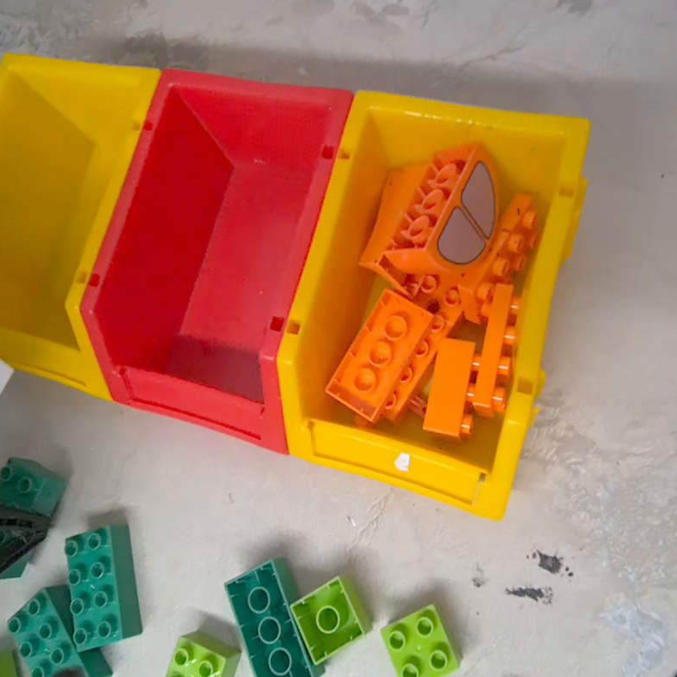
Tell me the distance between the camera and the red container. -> approximately 15.3 inches
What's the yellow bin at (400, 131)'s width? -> approximately 4.6 inches
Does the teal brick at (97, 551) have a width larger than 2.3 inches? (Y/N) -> N
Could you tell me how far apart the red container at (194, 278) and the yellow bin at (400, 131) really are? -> approximately 6.6 inches
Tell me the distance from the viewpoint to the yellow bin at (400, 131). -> approximately 12.1 inches
